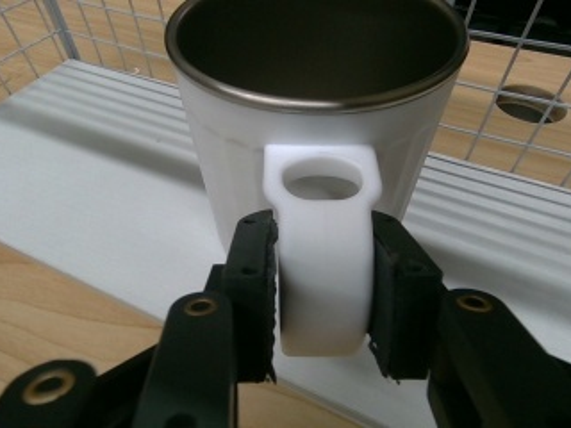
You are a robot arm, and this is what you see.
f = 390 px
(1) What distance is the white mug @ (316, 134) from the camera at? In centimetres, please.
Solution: Approx. 8.0 centimetres
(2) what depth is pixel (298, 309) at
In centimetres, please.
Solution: Approx. 7.5 centimetres
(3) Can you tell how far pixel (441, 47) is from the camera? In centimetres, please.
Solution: Approx. 10.4 centimetres
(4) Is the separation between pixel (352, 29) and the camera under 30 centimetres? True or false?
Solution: True
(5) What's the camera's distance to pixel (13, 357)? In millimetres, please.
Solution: Approx. 168 millimetres
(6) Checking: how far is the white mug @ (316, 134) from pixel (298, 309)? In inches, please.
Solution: Approx. 1.4 inches
